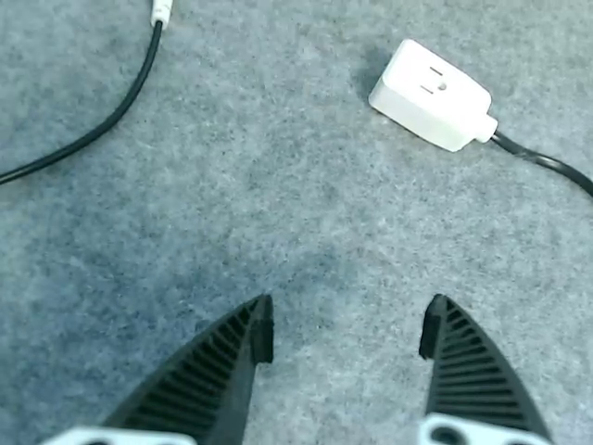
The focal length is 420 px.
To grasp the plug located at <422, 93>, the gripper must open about 34 millimetres.
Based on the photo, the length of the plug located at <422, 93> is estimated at 57 millimetres.
